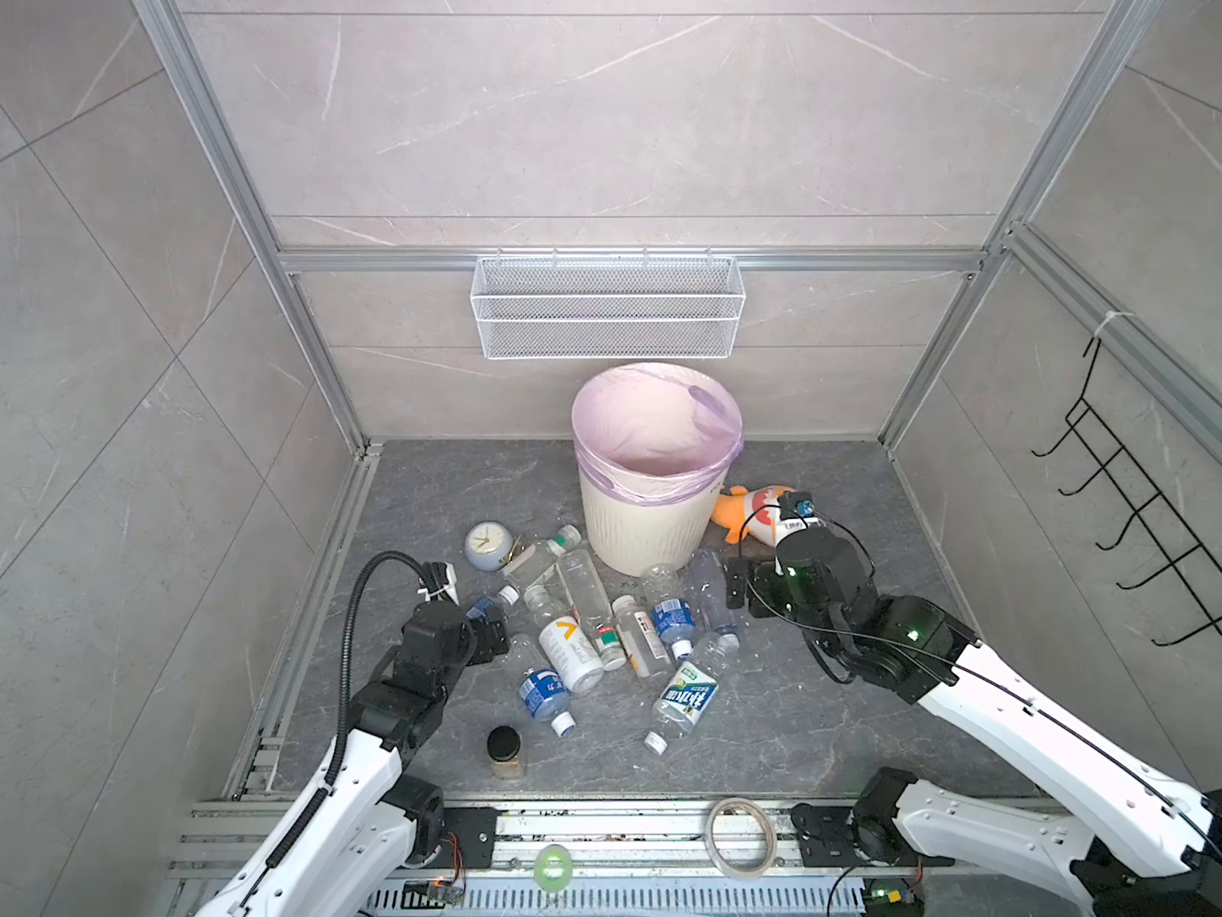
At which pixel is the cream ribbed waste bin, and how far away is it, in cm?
(627, 536), 90.9 cm
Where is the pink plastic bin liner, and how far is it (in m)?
(646, 435), 1.015 m
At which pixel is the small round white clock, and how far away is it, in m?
(487, 542), 1.010 m
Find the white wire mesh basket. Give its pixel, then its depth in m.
(696, 318), 0.893 m
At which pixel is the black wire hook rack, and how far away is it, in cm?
(1198, 546), 62.7 cm
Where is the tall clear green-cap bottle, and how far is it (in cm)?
(577, 571), 101.0 cm
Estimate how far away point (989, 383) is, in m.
0.976
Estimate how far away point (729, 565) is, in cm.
65.8
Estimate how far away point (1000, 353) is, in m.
0.946
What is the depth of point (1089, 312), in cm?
74.2
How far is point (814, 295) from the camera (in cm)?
99.8
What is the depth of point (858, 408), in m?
1.206
